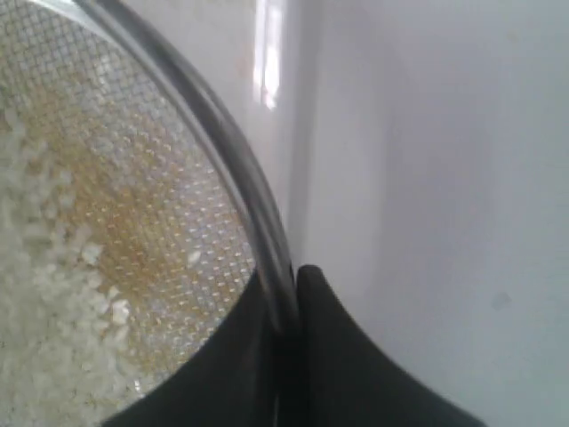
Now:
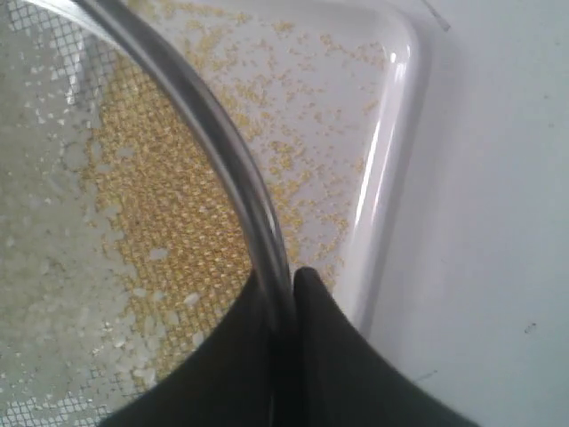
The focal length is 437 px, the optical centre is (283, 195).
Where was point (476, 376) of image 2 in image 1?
[450, 368]
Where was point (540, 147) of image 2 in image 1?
[511, 58]
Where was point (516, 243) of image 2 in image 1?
[486, 201]
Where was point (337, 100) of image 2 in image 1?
[212, 39]
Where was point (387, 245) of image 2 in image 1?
[317, 228]
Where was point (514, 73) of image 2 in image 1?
out of view
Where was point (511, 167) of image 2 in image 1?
[471, 96]
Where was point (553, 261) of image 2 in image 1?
[540, 219]
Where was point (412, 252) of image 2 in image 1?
[349, 232]
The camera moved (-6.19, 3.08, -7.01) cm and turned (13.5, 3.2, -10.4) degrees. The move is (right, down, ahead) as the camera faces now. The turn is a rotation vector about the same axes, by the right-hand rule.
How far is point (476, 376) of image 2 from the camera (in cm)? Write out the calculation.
Match in image 1: (450, 368)
Lens distortion: small
Without the rotation = (450, 368) rotated by (-13.5, -3.2, 10.4) degrees = (396, 527)
Shift in y = 527 - 376 = 151 px
Pixels from centre = 527 - 195 = 332 px
Depth = (focal length * move down - pixels from centre * move ahead) / shift = (437 * 3.08 - 332 * (-7.01)) / 151 = (1345.96 - (-2327.32)) / 151 = 3673.28 / 151 = 24.3 cm
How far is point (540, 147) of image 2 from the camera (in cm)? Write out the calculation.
Match in image 1: (511, 58)
Lens distortion: small
Without the rotation = (511, 58) rotated by (-13.5, -3.2, 10.4) degrees = (485, 205)
Shift in y = 205 - 147 = 58 px
Pixels from centre = 205 - 195 = 10 px
Depth = (focal length * move down - pixels from centre * move ahead) / shift = (437 * 3.08 - 10 * (-7.01)) / 58 = (1345.96 - (-70.1)) / 58 = 1416.06 / 58 = 24.4 cm
